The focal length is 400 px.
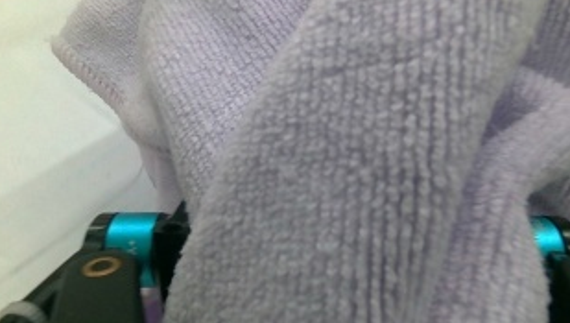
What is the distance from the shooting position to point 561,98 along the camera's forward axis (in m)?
0.079

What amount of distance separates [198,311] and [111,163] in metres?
0.155

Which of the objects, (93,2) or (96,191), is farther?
(96,191)

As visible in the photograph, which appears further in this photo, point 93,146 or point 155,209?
point 93,146

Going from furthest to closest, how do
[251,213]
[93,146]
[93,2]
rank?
1. [93,146]
2. [93,2]
3. [251,213]

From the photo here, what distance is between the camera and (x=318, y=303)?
0.056 m

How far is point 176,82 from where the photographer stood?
9.2 centimetres

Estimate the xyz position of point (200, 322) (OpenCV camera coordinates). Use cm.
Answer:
(-1.3, 2.5, 6.1)

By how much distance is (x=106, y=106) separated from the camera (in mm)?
230

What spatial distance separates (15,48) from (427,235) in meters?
0.302

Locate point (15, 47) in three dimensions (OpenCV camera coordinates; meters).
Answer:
(-0.181, -0.077, 0.269)

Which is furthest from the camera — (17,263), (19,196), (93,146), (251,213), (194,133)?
(93,146)

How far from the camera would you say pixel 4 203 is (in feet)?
0.574

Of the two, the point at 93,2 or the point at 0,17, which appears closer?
the point at 93,2

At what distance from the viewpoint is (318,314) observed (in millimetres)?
56

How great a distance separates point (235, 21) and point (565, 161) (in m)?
0.074

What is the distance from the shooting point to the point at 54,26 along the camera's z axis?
29.2 centimetres

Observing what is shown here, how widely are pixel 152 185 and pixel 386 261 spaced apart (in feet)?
0.501

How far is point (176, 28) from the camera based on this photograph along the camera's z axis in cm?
9.6

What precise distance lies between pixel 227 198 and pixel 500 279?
0.145 ft

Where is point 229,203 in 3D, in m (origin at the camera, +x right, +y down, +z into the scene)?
(-0.009, 0.007, 0.062)

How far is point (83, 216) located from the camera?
173 mm
